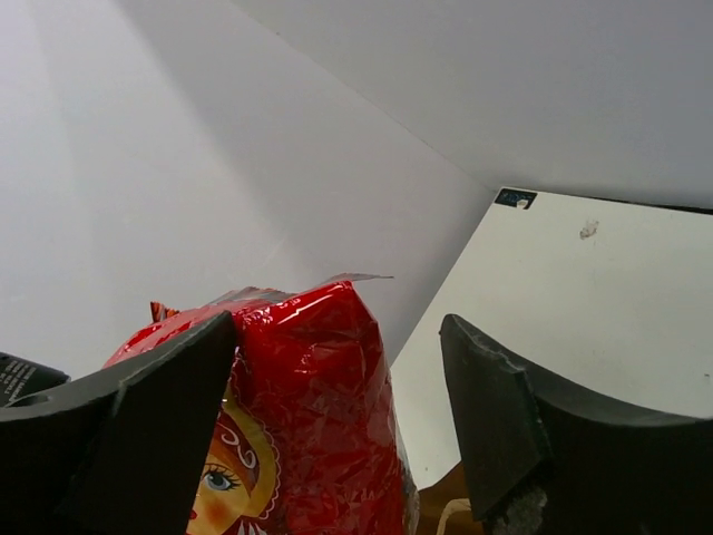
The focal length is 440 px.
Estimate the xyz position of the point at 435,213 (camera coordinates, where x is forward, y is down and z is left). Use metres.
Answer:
(0.903, -0.125, -0.161)

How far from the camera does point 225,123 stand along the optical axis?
29.60 inches

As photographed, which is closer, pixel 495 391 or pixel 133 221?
pixel 495 391

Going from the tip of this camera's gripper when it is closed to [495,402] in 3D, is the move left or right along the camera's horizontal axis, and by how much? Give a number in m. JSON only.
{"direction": "right", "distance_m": 0.036}

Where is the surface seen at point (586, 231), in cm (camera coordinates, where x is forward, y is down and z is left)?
(64.4, -6.4, -34.1)

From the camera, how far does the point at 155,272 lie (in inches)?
30.80

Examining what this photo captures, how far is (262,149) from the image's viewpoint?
30.71 inches

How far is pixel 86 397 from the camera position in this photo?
0.250ft

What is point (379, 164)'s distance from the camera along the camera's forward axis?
84.5 cm

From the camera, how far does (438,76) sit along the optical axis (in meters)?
0.582

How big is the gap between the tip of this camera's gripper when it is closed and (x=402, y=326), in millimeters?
812

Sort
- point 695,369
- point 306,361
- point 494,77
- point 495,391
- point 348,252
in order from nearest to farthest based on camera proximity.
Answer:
point 495,391 < point 306,361 < point 695,369 < point 494,77 < point 348,252

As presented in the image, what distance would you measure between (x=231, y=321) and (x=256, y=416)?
0.107ft

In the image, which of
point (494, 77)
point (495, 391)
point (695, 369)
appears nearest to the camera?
point (495, 391)

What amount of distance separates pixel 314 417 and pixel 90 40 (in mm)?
776

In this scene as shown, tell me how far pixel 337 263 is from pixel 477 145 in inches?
13.47

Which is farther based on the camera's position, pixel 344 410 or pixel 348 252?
pixel 348 252

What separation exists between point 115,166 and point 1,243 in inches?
8.58

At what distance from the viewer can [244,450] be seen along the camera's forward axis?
14.9 cm

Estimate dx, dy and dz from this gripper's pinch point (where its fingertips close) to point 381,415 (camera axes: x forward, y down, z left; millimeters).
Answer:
(5, 33, -15)

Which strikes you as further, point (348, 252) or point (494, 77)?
point (348, 252)

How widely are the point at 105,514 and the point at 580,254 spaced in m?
0.672

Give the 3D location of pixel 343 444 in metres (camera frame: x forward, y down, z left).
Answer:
(0.149, 0.058, 0.005)

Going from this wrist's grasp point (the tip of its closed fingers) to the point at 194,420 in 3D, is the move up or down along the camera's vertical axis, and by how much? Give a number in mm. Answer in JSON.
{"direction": "down", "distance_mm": 21}

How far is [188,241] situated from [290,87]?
1.075ft

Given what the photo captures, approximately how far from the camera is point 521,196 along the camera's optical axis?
0.816 meters

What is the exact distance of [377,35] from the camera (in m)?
0.569
